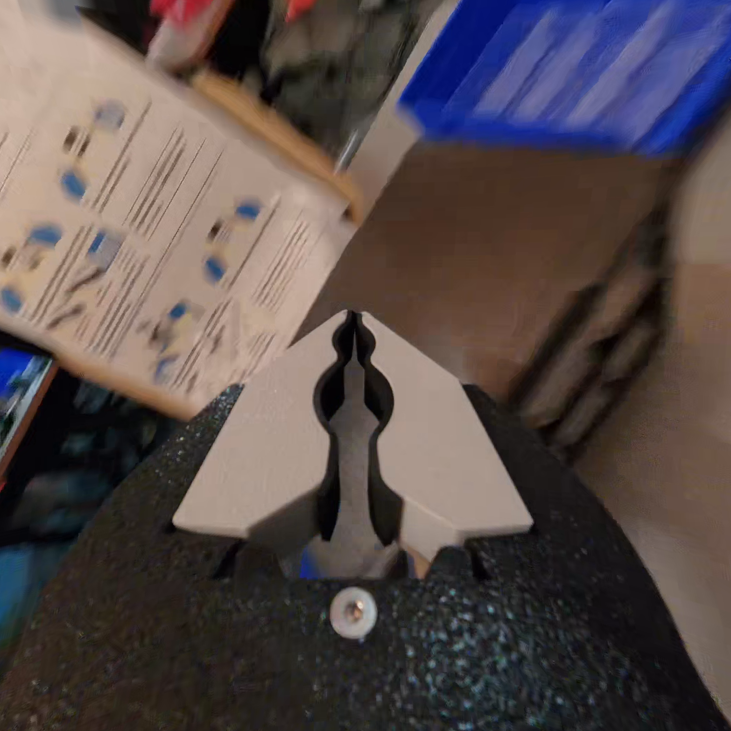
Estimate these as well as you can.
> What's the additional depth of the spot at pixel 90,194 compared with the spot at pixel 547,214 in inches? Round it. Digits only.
7
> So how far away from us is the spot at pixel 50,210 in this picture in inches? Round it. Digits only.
14
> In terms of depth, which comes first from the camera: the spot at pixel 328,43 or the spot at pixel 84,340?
spot at pixel 84,340
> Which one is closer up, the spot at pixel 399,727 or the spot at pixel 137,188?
spot at pixel 399,727
